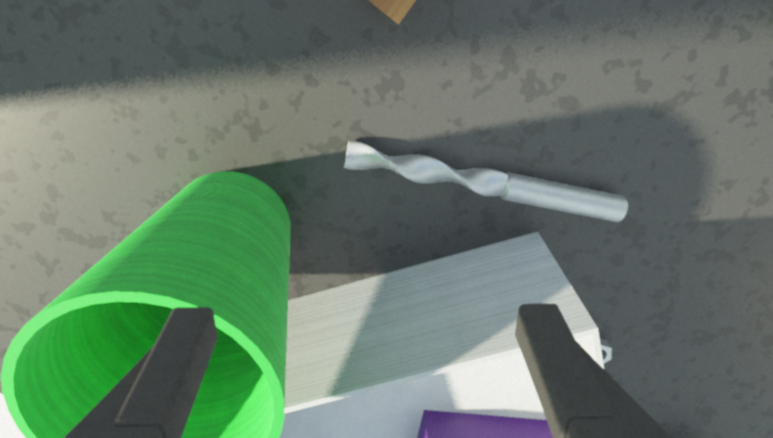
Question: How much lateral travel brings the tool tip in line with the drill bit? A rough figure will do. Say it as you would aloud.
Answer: right: six centimetres

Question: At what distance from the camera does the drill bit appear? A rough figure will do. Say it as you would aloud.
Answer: twenty-four centimetres

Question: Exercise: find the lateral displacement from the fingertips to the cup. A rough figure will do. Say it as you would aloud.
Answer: left: five centimetres

